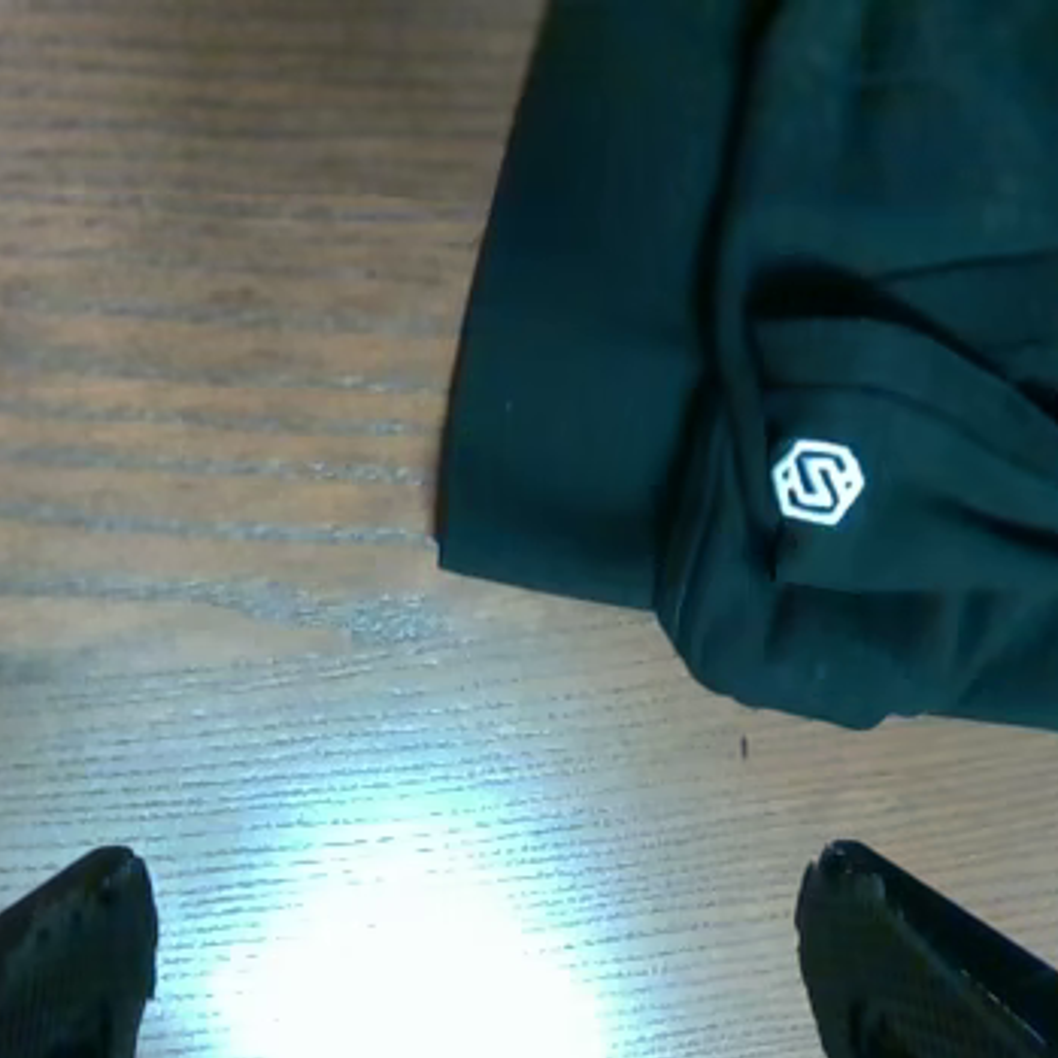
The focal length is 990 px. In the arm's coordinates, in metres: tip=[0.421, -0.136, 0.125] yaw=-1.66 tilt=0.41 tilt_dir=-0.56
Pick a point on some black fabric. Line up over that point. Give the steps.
Black fabric: pixel (1007, 244)
Going straight down, the gripper lands at: (364, 645)
Error right in the image ≈ 0.148 m
Error up in the image ≈ 0.094 m
Image right, in the arm's axes = (cos(yaw), sin(yaw)) = (cos(-1.66), sin(-1.66)) = (-0.089, -0.996)
Image up, in the arm's axes = (-sin(yaw), cos(yaw)) = (0.996, -0.089)
Move = error right × image right + error up × image up = 0.148 × (-0.089, -0.996) + 0.094 × (0.996, -0.089) = (0.080, -0.156) m
Goal = tip + move = (0.421, -0.136) + (0.080, -0.156) = (0.501, -0.292) m
Length of the move = √(0.080² + (-0.156)²) = 0.175 m
Already lined up (within 0.02 m)? 0.175 ≥ 0.02, so no
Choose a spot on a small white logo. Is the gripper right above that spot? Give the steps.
Small white logo: pixel (820, 474)
Going straight down, the gripper lands at: (364, 645)
Error right in the image ≈ 0.090 m
Error up in the image ≈ 0.040 m
Image right, in the arm's axes = (cos(yaw), sin(yaw)) = (cos(-1.66), sin(-1.66)) = (-0.089, -0.996)
Image up, in the arm's axes = (-sin(yaw), cos(yaw)) = (0.996, -0.089)
Move = error right × image right + error up × image up = 0.090 × (-0.089, -0.996) + 0.040 × (0.996, -0.089) = (0.032, -0.093) m
Goal = tip + move = (0.421, -0.136) + (0.032, -0.093) = (0.453, -0.229) m
Length of the move = √(0.032² + (-0.093)²) = 0.098 m
Lined up (within 0.02 m)? 0.098 ≥ 0.02, so no
